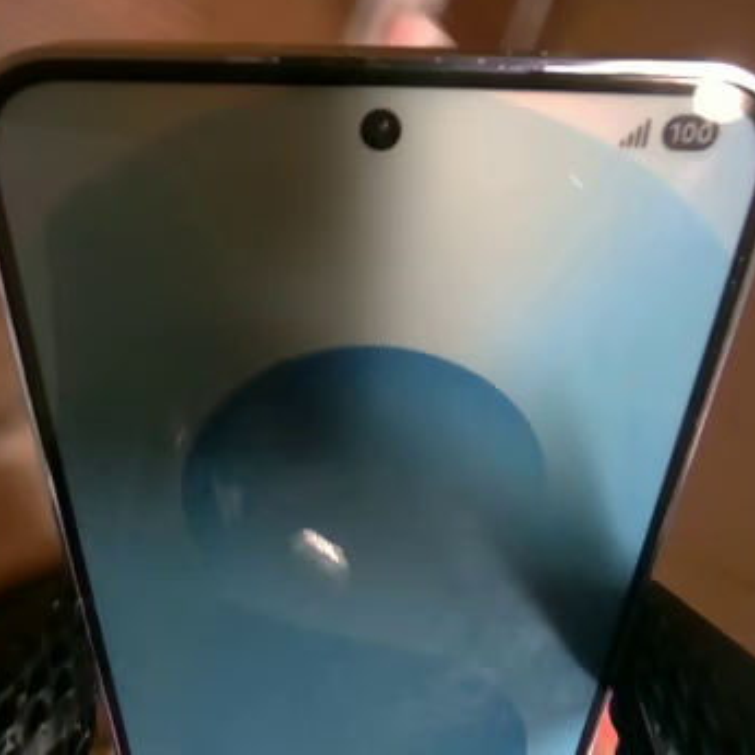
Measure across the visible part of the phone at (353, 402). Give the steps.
Physical span ≈ 6.8 cm
Edge pixels: (29, 402), (705, 402)
Apparent span = 705 - 29 = 676 px
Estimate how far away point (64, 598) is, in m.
0.089
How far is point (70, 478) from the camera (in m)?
0.075
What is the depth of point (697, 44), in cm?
76.2
